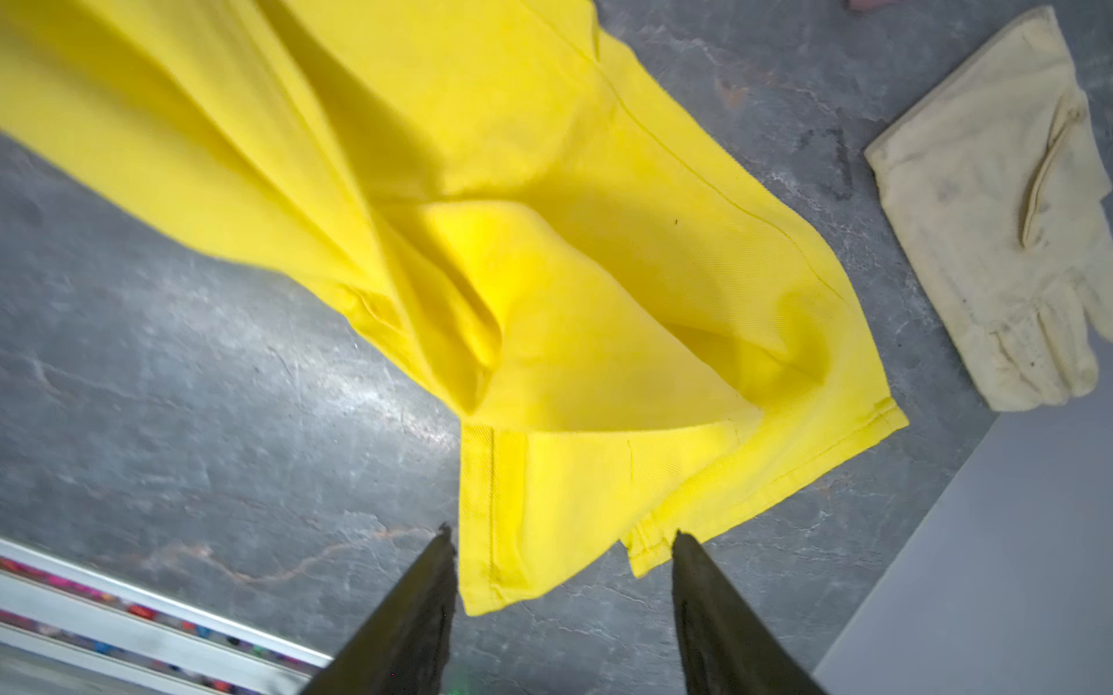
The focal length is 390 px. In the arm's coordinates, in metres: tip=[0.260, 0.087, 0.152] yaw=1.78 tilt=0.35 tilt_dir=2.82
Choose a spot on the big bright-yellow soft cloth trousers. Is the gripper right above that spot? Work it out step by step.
Big bright-yellow soft cloth trousers: pixel (446, 157)
Going straight down, the gripper lands at: (528, 429)
Gap right in the picture: about -0.036 m
Gap up in the picture: about 0.118 m
Picture right, in the arm's axes = (cos(yaw), sin(yaw)) = (cos(1.78), sin(1.78)) = (-0.208, 0.978)
Picture up, in the arm's axes = (-sin(yaw), cos(yaw)) = (-0.978, -0.208)
Move = gap right * picture right + gap up * picture up = -0.036 * (-0.208, 0.978) + 0.118 * (-0.978, -0.208) = (-0.108, -0.060) m
New position = tip + move = (0.260, 0.087) + (-0.108, -0.060) = (0.152, 0.027) m
Distance to move = sqrt((-0.108)^2 + (-0.060)^2) = 0.124 m
Lined up (within 0.02 m)? 0.124 >= 0.02, so no
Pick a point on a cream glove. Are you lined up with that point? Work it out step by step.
Cream glove: pixel (987, 163)
Going straight down, the gripper lands at: (528, 429)
Gap right in the picture: about 0.304 m
Gap up in the picture: about 0.131 m
Picture right, in the arm's axes = (cos(yaw), sin(yaw)) = (cos(1.78), sin(1.78)) = (-0.208, 0.978)
Picture up, in the arm's axes = (-sin(yaw), cos(yaw)) = (-0.978, -0.208)
Move = gap right * picture right + gap up * picture up = 0.304 * (-0.208, 0.978) + 0.131 * (-0.978, -0.208) = (-0.191, 0.270) m
New position = tip + move = (0.260, 0.087) + (-0.191, 0.270) = (0.069, 0.357) m
Distance to move = sqrt((-0.191)^2 + 0.270^2) = 0.331 m
Lined up (within 0.02 m)? 0.331 >= 0.02, so no
